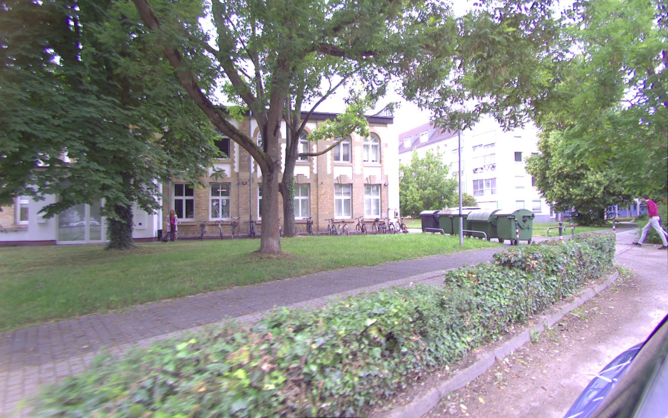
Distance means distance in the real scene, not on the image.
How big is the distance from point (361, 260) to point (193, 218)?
15.2 m

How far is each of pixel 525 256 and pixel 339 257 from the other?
472cm

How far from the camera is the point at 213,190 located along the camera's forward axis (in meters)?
24.0

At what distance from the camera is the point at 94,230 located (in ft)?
63.4

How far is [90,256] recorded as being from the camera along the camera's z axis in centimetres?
1125

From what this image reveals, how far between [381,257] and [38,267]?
29.6 feet

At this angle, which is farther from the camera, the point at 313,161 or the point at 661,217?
the point at 313,161

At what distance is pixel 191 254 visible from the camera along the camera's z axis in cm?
1017

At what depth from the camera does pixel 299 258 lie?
29.2 feet

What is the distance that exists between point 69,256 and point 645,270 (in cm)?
1645

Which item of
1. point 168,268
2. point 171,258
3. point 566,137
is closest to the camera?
point 168,268

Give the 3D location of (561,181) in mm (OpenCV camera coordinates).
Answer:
(19064, -1871, 28390)

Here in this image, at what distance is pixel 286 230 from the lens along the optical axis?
16.2m

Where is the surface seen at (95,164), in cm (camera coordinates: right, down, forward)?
(-590, -97, 870)

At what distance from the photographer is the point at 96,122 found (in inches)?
390

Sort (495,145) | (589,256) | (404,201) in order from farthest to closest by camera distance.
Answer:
(495,145) → (404,201) → (589,256)

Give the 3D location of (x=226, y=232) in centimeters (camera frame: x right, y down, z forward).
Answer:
(-627, 163, 2107)

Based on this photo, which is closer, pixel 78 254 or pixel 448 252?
pixel 448 252

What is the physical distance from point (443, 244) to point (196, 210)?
1461 cm

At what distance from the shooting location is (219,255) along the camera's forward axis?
9.19 meters

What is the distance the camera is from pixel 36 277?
6.97 m

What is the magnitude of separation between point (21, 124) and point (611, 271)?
12.8 metres

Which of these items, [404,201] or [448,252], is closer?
[448,252]
